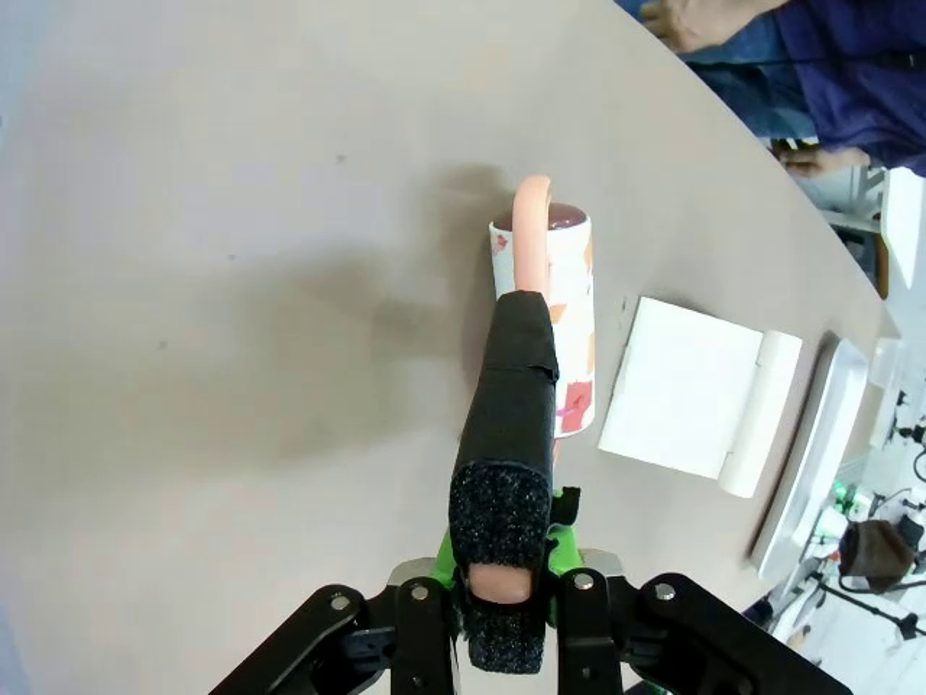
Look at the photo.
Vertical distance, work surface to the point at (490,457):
12.8 centimeters
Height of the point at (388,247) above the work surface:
0.0 centimeters
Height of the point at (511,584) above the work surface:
13.5 centimeters
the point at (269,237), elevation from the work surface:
0.0 centimeters
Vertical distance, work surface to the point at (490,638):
13.2 centimeters
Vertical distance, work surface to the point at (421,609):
13.2 centimeters
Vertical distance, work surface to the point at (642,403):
1.8 centimeters
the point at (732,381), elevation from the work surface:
5.8 centimeters
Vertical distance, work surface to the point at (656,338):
1.5 centimeters
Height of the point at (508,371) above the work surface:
10.5 centimeters
